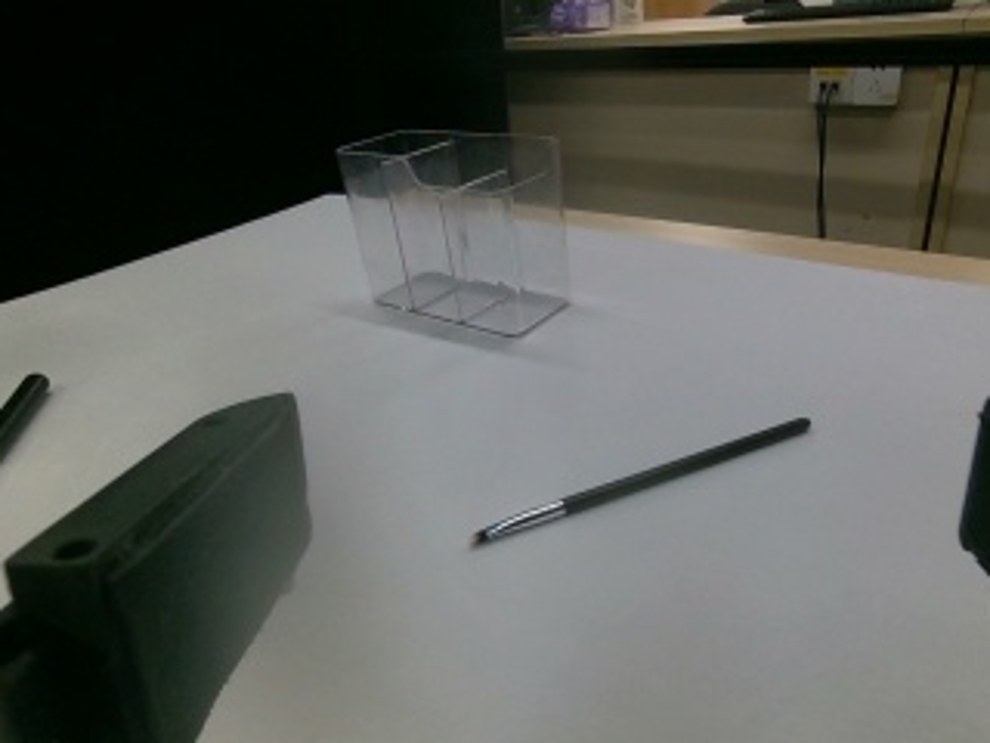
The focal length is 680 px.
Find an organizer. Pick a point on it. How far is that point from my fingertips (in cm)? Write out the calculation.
Where the fingertips would meet: pixel (624, 409), depth: about 11.2 cm
Organizer: pixel (456, 193), depth: about 35.6 cm
Forward = object depth - fingertip depth = 35.6 - 11.2 = 24.4 cm
Right of the fingertips: about -7.0 cm
Down from the fingertips: about -10.0 cm
Total distance = sqrt(forward^2 + right^2 + down^2) = sqrt(24.4^2 + (-7.0)^2 + (-10.0)^2) = 27.3 cm
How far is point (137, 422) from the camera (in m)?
0.341
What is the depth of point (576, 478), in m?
0.275
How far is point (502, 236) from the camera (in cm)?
35.6
